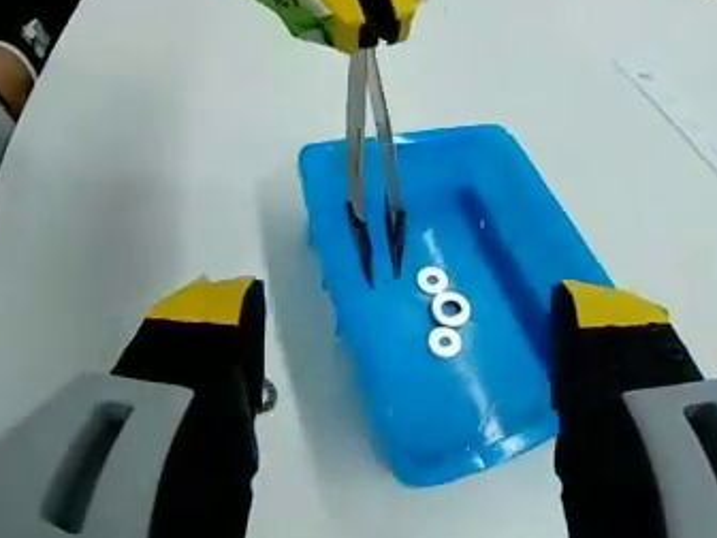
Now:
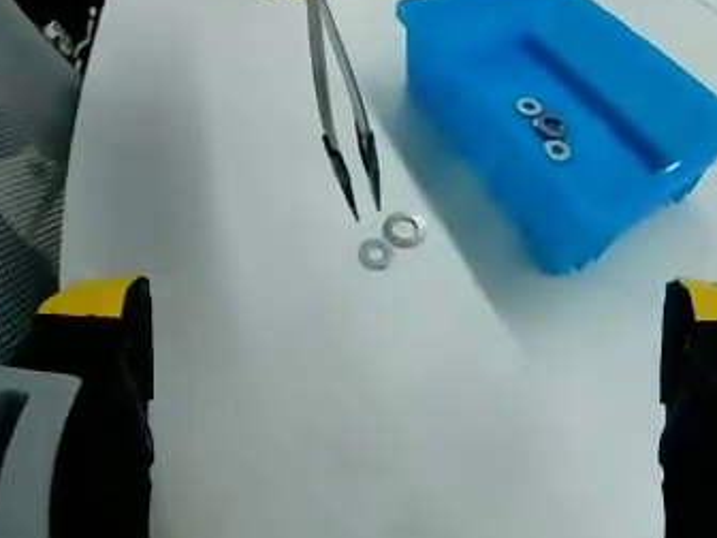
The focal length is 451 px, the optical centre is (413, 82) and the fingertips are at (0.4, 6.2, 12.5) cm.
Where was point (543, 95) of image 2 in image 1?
[454, 267]
